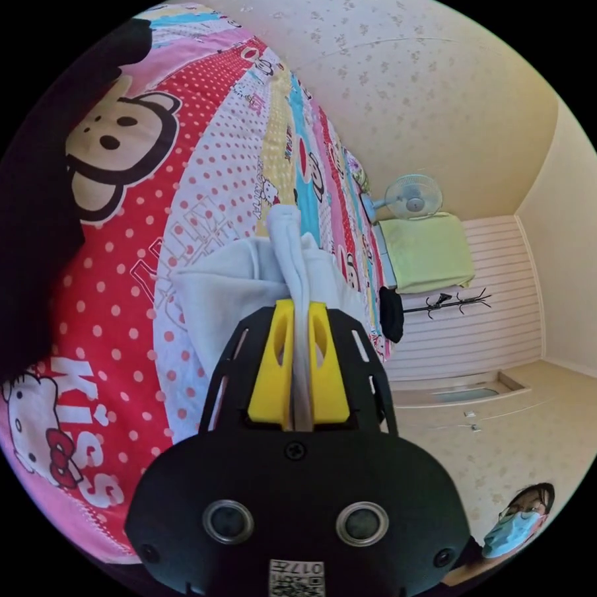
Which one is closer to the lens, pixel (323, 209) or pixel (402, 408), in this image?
pixel (323, 209)
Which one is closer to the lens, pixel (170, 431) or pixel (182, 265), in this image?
pixel (170, 431)
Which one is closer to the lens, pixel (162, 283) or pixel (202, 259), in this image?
pixel (162, 283)
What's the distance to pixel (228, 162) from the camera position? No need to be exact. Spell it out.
one hundred ninety-four millimetres
